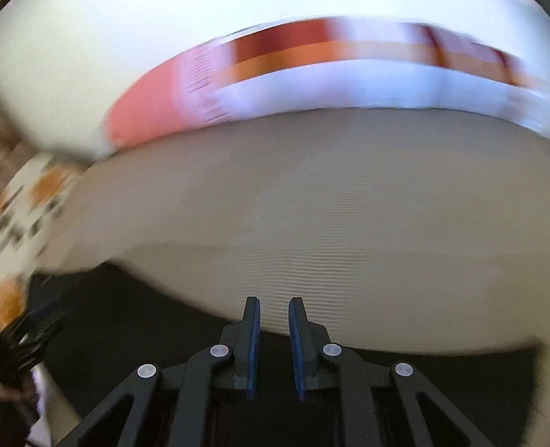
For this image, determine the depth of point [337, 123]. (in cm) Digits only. 31.4
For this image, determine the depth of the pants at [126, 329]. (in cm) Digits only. 21.1
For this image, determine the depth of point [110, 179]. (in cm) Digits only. 46.2
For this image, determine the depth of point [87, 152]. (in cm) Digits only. 66.4
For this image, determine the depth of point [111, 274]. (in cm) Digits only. 25.6
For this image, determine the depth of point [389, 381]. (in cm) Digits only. 6.1
